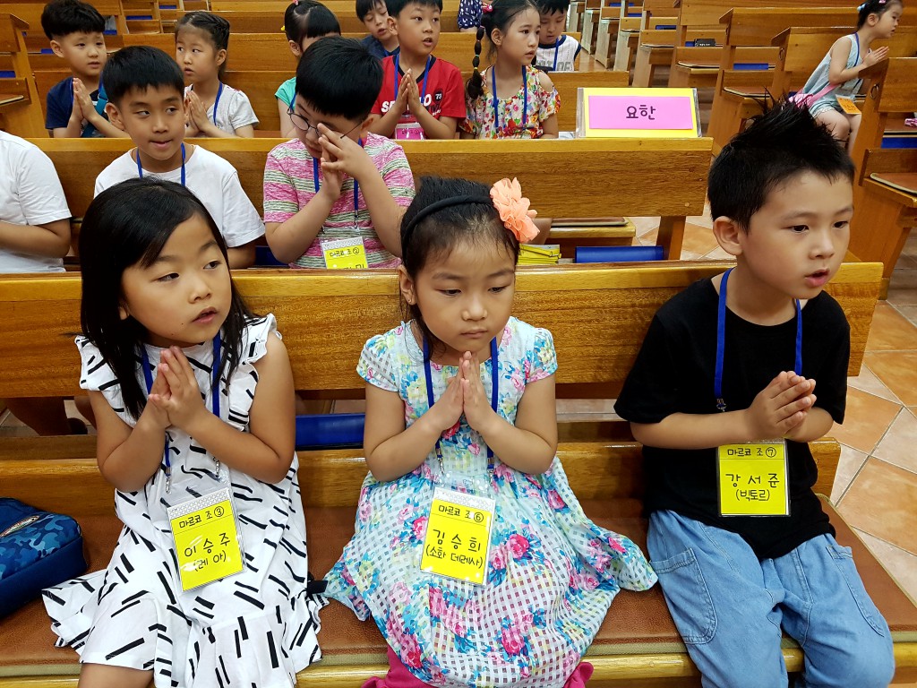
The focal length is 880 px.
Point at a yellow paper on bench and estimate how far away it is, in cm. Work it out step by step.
Pixel: (639, 113)
Edge pixels: (577, 112), (698, 114)
Size in pixels = √((698 - 577)² + (114 - 112)²) = 121 px
Real size ≈ 25.1 cm
Distance from the camera = focal length × real size / size in pixels = 880 × 25.1 / 121 = 182.5 cm
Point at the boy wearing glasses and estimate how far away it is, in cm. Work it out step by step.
Pixel: (336, 168)
Edge pixels: (336, 37), (336, 266)
Size in pixels = 266 - 37 = 229 px
Real size ≈ 41.6 cm
Distance from the camera = focal length × real size / size in pixels = 880 × 41.6 / 229 = 159.9 cm
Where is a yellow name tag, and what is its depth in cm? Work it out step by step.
Pixel: (205, 538)
Edge pixels: (205, 583), (206, 494)
Size in pixels = √((206 - 205)² + (583 - 494)²) = 89 px
Real size ≈ 12.2 cm
Distance from the camera = focal length × real size / size in pixels = 880 × 12.2 / 89 = 120.6 cm
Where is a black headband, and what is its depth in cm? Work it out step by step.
Pixel: (442, 206)
Edge pixels: (402, 232), (489, 196)
Size in pixels = √((489 - 402)² + (232 - 196)²) = 94 px
Real size ≈ 12.2 cm
Distance from the camera = focal length × real size / size in pixels = 880 × 12.2 / 94 = 114.2 cm
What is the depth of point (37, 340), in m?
1.323
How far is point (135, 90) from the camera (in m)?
1.647
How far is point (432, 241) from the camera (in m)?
1.128
